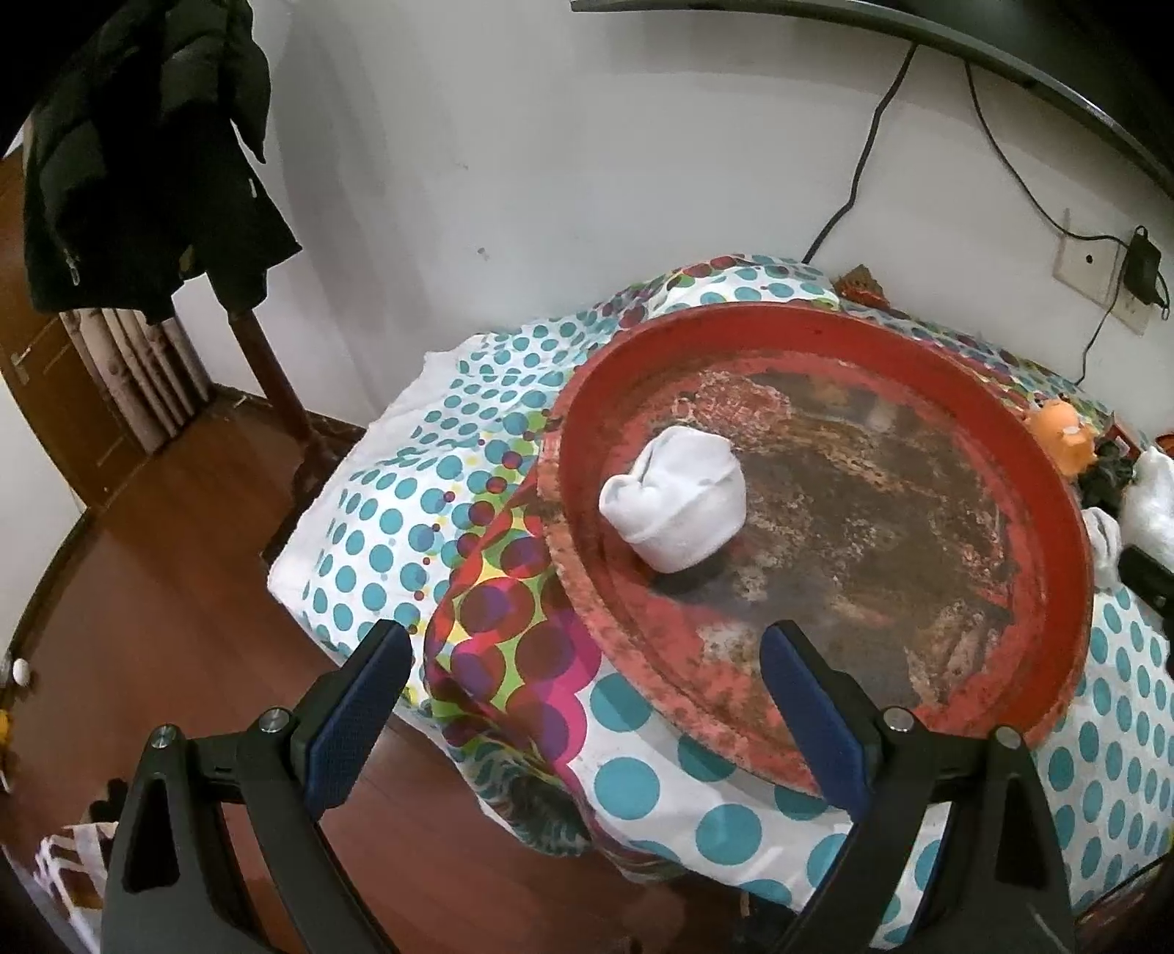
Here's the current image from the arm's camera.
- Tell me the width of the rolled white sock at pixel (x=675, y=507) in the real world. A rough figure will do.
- approx. 2 in
